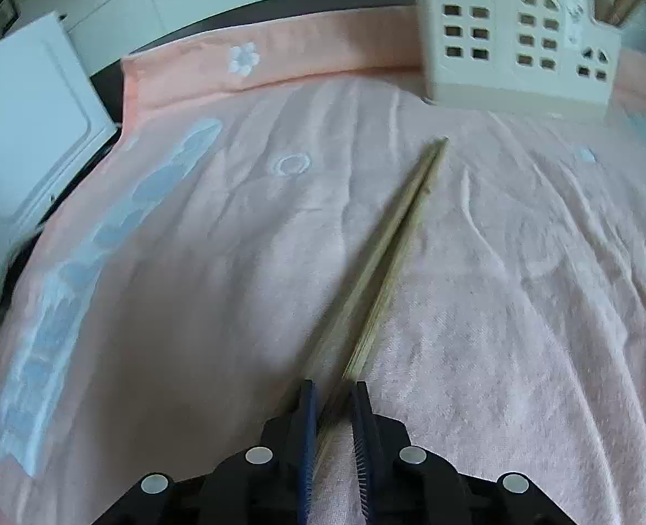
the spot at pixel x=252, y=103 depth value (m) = 0.348
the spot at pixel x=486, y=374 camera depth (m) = 0.116
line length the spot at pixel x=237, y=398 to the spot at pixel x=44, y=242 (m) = 0.311
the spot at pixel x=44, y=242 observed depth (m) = 0.273
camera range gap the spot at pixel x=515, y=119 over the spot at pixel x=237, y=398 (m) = 0.106
